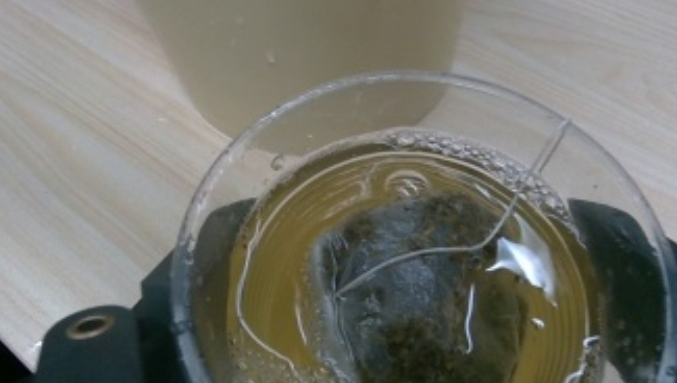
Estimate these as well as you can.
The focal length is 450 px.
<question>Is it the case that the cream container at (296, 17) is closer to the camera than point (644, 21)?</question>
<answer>yes</answer>
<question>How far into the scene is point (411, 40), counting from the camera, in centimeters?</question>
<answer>15.7 cm</answer>
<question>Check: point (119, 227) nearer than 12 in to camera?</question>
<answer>yes</answer>
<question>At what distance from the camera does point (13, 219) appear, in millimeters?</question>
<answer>181 mm</answer>
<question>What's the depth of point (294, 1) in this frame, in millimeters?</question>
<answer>132 mm</answer>
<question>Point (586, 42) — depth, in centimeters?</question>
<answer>23.1 cm</answer>
